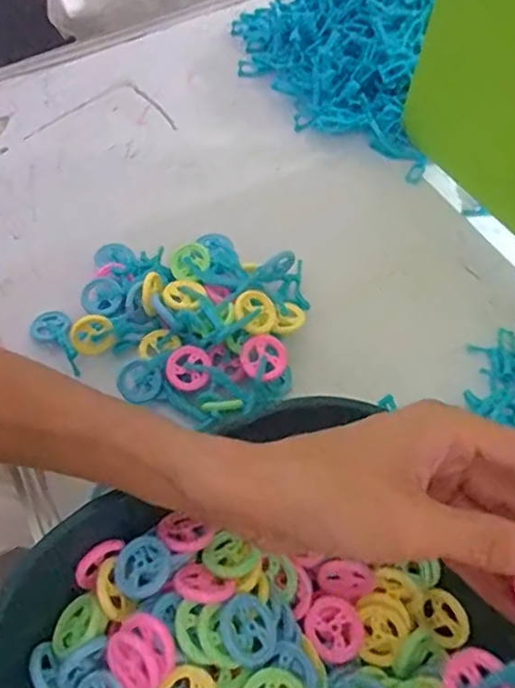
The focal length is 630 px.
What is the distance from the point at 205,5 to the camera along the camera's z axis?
65.7cm

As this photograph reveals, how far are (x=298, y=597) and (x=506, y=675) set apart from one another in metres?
0.116

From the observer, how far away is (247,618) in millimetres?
307

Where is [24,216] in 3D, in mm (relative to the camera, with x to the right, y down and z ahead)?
(-196, -107, 505)

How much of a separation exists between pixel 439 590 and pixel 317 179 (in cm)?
32.2

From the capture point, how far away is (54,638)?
31.0 cm

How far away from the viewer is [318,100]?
0.548 metres

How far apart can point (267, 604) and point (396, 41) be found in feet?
1.483

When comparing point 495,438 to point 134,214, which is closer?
point 495,438

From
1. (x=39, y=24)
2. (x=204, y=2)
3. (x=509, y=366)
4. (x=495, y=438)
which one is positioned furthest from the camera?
(x=39, y=24)

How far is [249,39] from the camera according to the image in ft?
1.970

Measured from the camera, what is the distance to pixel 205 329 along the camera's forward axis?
0.415 metres

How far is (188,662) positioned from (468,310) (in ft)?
1.004

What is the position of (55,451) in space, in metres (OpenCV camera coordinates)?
(-0.100, 0.052, 0.306)

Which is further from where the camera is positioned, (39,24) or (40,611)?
(39,24)

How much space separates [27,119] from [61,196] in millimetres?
99

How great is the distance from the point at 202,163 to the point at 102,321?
0.187 metres

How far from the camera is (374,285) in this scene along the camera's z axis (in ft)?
1.587

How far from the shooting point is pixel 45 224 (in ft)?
1.656

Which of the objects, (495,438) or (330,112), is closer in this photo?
(495,438)

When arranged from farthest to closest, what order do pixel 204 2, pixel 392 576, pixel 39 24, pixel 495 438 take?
1. pixel 39 24
2. pixel 204 2
3. pixel 392 576
4. pixel 495 438

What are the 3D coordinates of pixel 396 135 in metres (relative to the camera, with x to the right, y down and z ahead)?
(0.120, -0.182, 0.547)

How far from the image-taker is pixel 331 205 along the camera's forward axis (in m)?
0.516
